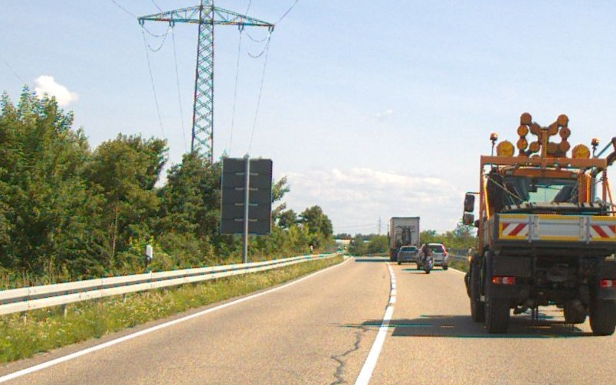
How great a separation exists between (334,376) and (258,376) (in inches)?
34.5

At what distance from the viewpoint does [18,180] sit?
130 ft

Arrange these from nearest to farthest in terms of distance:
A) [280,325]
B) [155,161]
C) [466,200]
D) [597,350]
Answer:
[597,350] < [466,200] < [280,325] < [155,161]

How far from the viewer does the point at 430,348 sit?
17898 millimetres

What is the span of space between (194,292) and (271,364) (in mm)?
12818

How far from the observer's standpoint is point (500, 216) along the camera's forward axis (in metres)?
20.5

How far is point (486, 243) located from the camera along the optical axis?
22.5 meters

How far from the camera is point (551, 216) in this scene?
20.4 meters

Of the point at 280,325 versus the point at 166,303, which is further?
the point at 166,303

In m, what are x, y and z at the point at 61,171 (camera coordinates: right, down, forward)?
(-7.87, -0.61, 39.74)

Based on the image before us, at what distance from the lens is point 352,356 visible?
16.6 metres

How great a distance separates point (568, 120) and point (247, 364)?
34.0 feet

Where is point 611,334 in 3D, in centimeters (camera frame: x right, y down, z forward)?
(506, 227, 2050)

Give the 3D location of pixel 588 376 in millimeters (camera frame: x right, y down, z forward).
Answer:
(3251, 2036, 14266)

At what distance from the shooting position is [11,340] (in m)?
15.1

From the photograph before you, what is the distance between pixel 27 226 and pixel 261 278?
7420 millimetres

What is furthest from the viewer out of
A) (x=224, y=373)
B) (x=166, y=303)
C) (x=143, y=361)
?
(x=166, y=303)

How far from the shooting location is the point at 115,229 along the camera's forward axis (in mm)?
53493

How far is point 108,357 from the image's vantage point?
1576 cm

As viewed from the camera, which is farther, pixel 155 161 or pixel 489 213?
pixel 155 161

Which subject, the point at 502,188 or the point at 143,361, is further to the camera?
the point at 502,188

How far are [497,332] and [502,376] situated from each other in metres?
6.96

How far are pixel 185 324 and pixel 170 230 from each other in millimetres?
40110
